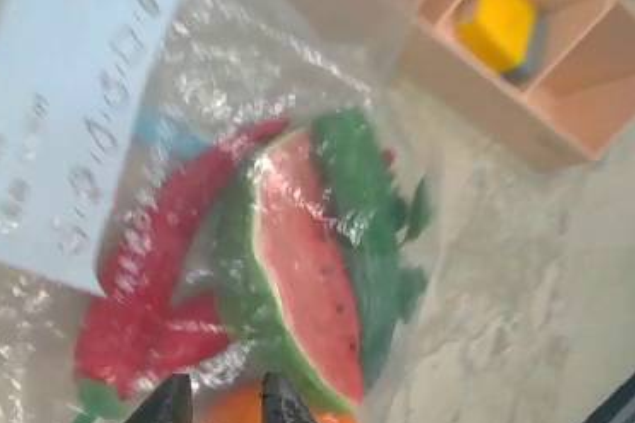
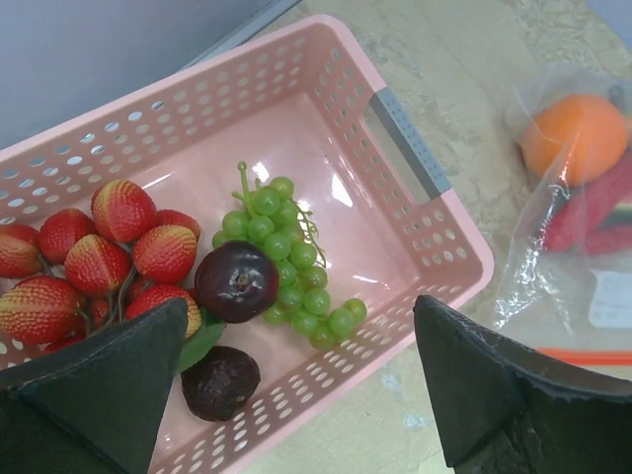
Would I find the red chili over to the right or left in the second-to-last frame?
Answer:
left
